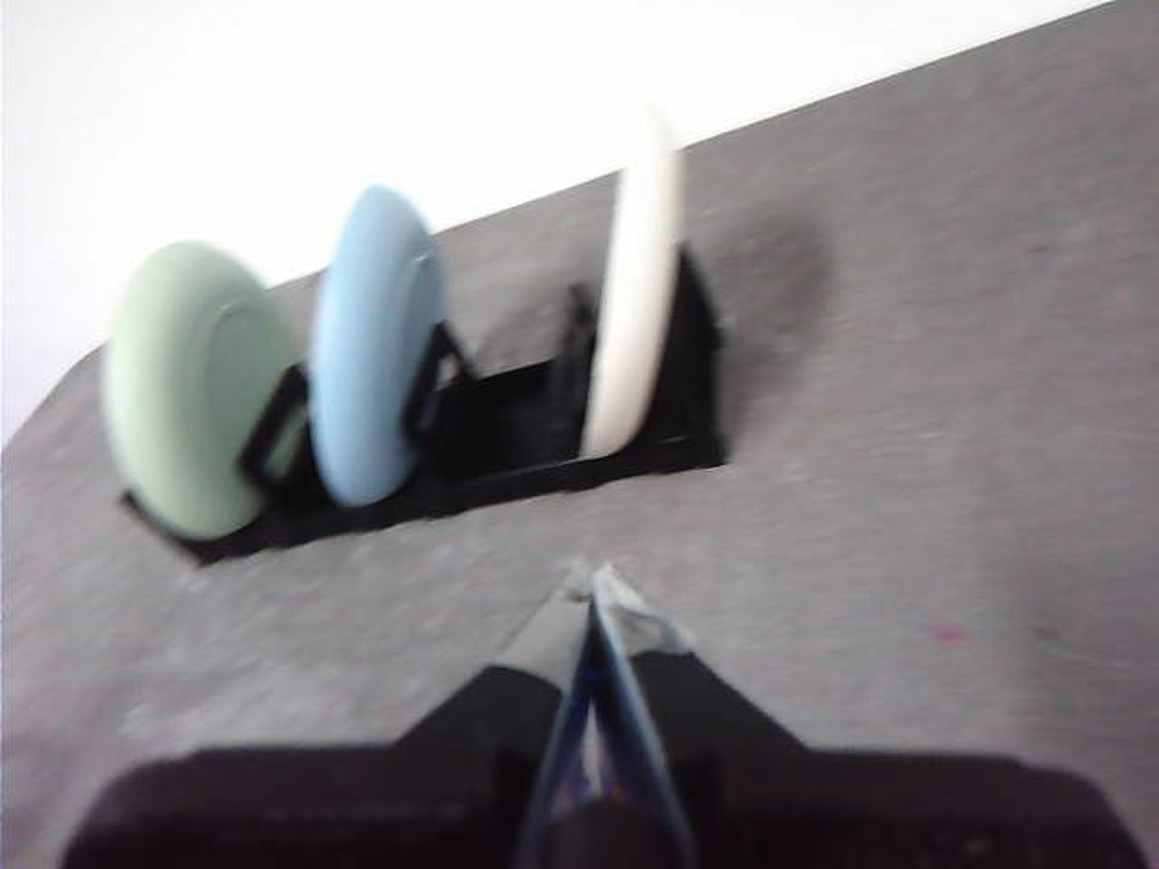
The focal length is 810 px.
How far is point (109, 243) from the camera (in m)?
0.897
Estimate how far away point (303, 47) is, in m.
0.722
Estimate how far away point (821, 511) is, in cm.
41.1
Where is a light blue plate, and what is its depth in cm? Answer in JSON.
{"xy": [381, 306], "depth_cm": 42.9}
